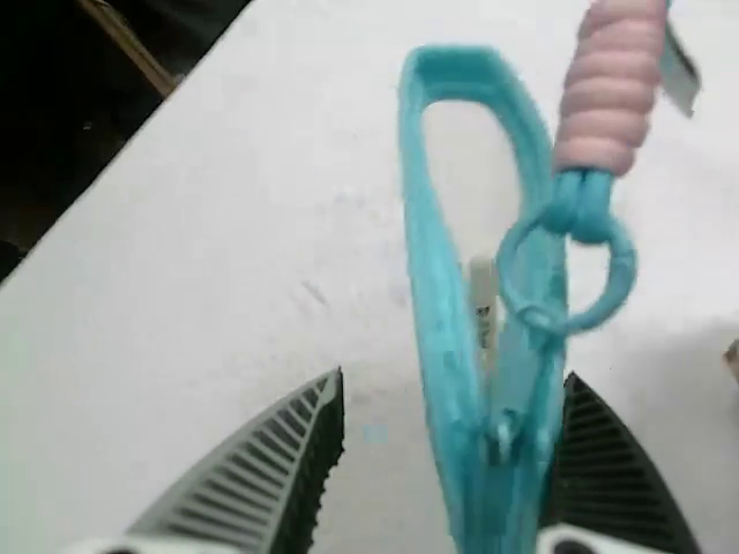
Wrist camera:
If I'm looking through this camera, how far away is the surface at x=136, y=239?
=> Around 44.7 cm
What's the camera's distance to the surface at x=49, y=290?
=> Around 46.9 cm
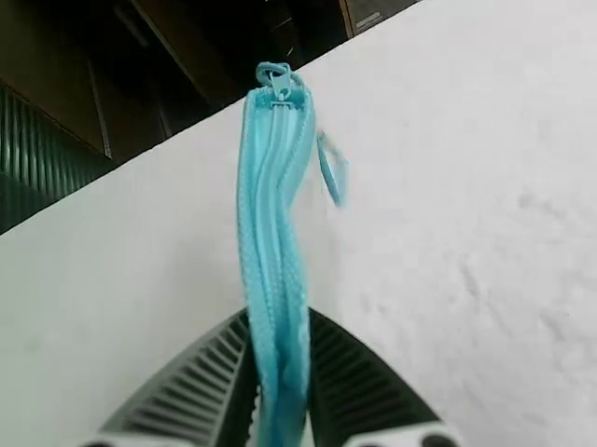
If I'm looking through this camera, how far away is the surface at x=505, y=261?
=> Around 28.3 cm
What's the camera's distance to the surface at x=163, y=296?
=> Around 36.9 cm
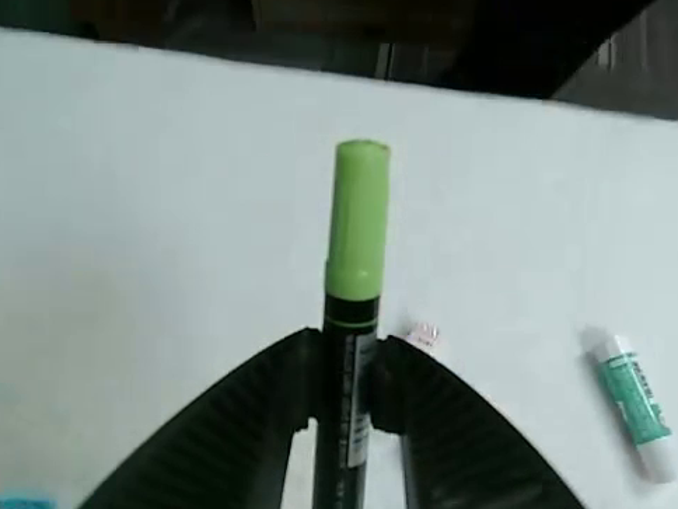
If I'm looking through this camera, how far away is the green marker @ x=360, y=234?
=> Around 13.2 cm
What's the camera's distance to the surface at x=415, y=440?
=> Around 10.5 cm
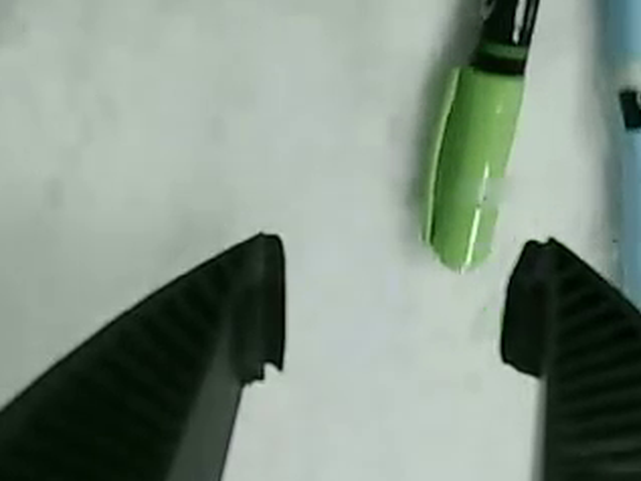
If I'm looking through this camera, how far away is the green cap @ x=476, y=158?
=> Around 18.7 cm
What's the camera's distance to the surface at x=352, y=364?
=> Around 21.1 cm
